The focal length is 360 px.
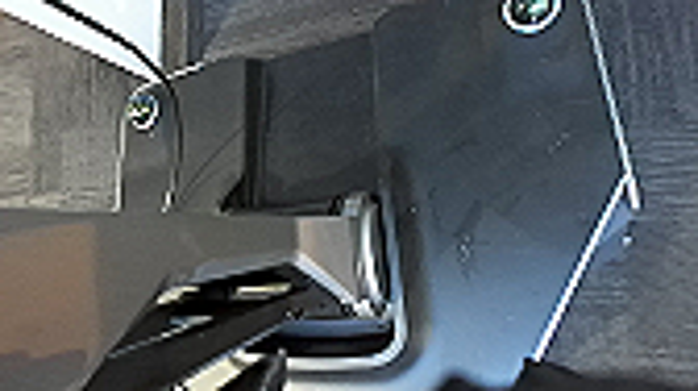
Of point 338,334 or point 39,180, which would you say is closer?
point 338,334

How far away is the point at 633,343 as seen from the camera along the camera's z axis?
1.742 ft

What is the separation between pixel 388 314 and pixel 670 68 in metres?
0.600

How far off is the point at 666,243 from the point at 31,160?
1.461 meters

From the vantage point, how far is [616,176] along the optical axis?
33.5cm

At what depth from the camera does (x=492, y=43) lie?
1.296 feet

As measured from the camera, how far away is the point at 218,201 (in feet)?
1.573

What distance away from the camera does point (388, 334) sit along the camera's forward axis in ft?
1.241

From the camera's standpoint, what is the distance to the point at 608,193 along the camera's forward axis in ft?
1.100

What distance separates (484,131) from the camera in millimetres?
382

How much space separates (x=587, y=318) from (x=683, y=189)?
0.241m

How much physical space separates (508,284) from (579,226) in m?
0.085

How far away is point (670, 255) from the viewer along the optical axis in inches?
21.03

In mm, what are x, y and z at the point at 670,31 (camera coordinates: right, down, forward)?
(524, -265, 568)

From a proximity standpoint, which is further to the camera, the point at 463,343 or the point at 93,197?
the point at 93,197

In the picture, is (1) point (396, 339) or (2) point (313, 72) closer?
(1) point (396, 339)

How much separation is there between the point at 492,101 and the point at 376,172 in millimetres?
149

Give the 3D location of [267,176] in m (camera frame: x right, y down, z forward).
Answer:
(-0.097, -0.030, 0.493)

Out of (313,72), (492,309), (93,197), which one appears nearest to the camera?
(492,309)

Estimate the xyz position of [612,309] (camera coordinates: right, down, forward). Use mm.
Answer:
(413, 167, 543)

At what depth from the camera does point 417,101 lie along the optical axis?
1.353 ft

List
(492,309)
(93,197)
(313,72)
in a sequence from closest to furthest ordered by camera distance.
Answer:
(492,309) < (313,72) < (93,197)

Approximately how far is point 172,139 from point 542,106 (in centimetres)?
47.9
